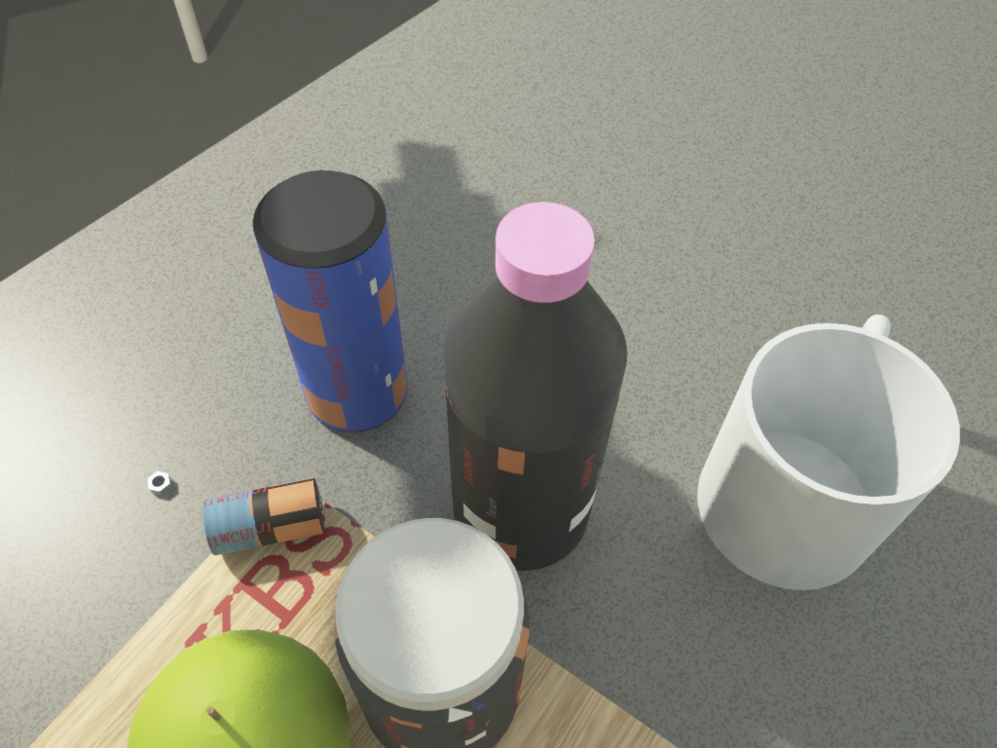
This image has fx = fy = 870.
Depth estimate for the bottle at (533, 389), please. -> 289 mm or so.
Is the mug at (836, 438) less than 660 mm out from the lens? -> Yes.
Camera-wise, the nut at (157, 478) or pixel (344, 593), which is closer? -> Pixel (344, 593) sits closer.
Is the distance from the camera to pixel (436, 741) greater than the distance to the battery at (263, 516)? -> No.
